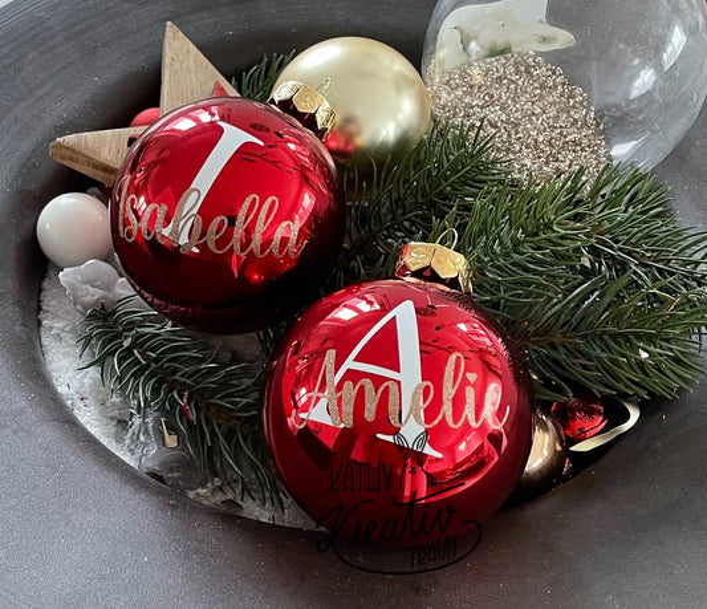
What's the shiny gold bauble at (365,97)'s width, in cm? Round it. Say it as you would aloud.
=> Five centimetres
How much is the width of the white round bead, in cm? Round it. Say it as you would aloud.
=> Three centimetres
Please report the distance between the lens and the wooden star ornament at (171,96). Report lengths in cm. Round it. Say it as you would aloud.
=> Fifty-two centimetres
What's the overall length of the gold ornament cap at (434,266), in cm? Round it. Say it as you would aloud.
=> Two centimetres
